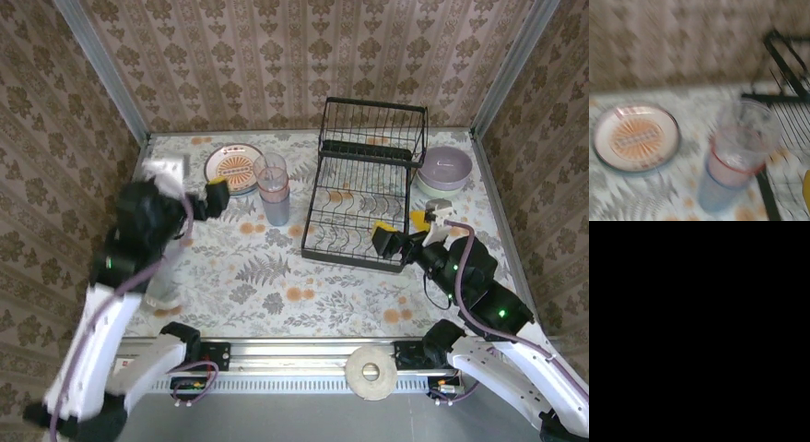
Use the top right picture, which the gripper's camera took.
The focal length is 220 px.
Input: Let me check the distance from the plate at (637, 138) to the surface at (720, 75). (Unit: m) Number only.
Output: 0.363
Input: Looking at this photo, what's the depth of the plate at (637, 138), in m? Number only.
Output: 0.511
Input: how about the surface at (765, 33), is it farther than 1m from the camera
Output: No
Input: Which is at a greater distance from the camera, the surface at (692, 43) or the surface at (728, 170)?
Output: surface at (692, 43)
